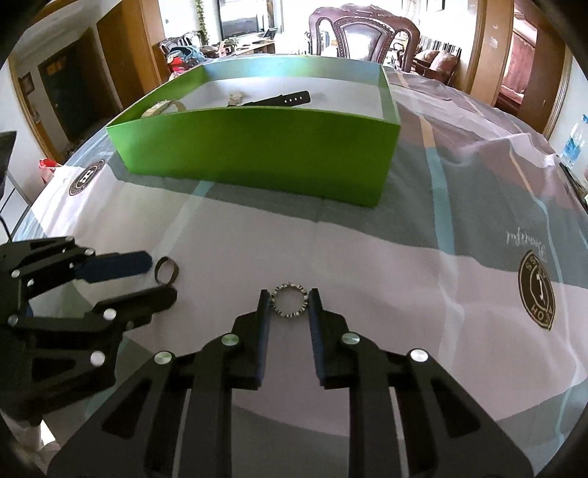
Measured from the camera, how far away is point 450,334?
10.7 centimetres

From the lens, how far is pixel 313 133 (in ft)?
0.42

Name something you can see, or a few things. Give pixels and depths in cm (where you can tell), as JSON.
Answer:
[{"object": "beaded ring", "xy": [289, 302]}, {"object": "black watch strap", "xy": [279, 99], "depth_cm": 25.2}]

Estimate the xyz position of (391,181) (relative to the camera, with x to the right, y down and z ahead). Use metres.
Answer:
(0.090, -0.051, 0.184)

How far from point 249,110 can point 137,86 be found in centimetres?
391.2

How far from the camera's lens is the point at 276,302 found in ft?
0.43

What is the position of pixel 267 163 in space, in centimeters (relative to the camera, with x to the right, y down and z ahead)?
(-1.7, -5.5, 15.9)

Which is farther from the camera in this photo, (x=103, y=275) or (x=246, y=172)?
(x=246, y=172)

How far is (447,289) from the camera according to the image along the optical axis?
12.4 centimetres

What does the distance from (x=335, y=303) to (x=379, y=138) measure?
0.10 metres

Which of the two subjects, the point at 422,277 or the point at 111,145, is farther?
the point at 111,145

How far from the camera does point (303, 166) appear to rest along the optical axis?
0.15 meters

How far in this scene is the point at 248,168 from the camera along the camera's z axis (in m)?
0.17

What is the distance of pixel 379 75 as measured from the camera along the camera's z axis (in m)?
0.22

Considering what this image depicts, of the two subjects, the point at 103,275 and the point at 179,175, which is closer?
the point at 103,275

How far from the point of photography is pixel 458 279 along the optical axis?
4.98 inches

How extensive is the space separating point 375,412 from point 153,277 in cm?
15.8

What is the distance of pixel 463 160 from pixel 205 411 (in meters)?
0.32
